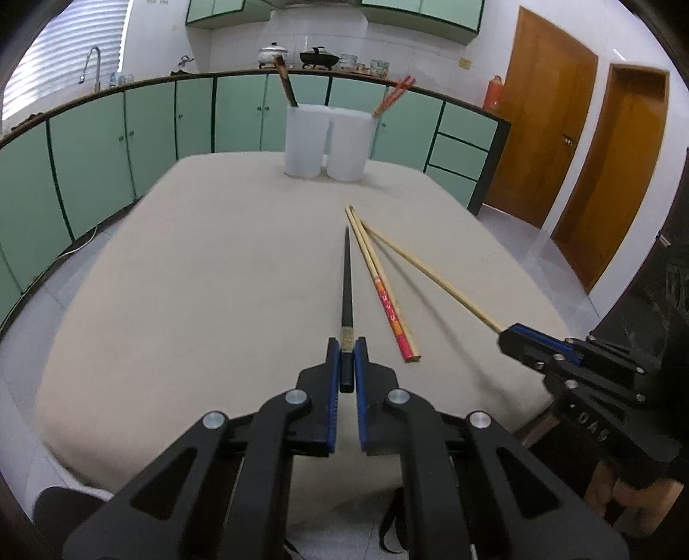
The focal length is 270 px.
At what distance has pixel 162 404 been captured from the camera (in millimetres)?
127

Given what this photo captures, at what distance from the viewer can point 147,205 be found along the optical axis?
0.980 ft

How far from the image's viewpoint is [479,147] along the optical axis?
141.5cm

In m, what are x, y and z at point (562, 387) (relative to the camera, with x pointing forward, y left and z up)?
(0.091, -0.107, -0.052)

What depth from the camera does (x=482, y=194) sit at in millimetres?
1612

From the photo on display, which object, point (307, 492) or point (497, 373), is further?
point (497, 373)

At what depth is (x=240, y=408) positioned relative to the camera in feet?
0.465

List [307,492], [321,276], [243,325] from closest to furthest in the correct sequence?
[307,492]
[243,325]
[321,276]

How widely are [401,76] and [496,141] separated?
3.113 ft

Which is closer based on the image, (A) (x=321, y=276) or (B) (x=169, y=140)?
(A) (x=321, y=276)

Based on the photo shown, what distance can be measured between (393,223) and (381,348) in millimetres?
207

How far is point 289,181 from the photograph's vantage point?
0.408 metres

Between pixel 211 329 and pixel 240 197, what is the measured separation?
0.231 meters

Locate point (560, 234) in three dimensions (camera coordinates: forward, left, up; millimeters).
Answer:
(1933, -2086, 465)

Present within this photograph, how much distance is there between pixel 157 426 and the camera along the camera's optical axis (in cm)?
11.6

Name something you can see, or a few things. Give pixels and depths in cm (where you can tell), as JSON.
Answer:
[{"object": "red-ended chopstick", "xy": [389, 308], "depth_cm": 22.3}, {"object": "beige table", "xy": [193, 280], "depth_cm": 21.3}, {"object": "black chopstick", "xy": [347, 280]}]

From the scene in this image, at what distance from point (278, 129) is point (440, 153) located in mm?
1137

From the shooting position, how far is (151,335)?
16.2cm
